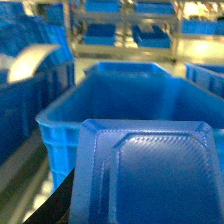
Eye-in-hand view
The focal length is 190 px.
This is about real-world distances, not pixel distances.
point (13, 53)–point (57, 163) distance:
53 cm
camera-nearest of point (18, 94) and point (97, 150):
point (97, 150)
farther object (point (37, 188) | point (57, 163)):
point (37, 188)
